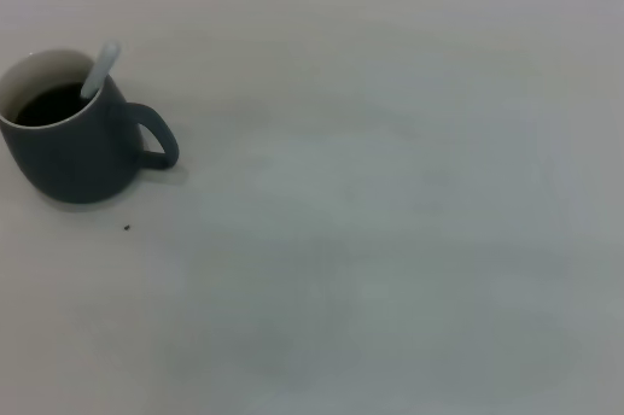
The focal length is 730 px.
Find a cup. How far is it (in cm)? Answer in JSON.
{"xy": [82, 150], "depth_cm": 53.9}
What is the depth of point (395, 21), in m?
0.684
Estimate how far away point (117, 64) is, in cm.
65.4
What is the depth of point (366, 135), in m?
0.613
